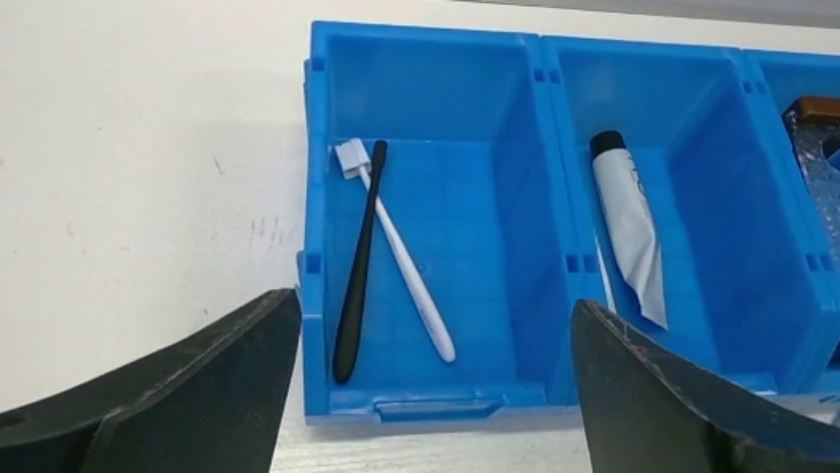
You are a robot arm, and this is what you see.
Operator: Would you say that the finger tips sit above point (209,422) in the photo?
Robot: Yes.
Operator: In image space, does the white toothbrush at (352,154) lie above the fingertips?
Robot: Yes.
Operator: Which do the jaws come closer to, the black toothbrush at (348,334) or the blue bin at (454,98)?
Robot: The black toothbrush sits closer.
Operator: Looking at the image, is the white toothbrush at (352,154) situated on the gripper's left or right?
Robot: For the white toothbrush at (352,154), it's left.
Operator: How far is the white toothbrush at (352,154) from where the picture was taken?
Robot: Somewhere near 46 cm.
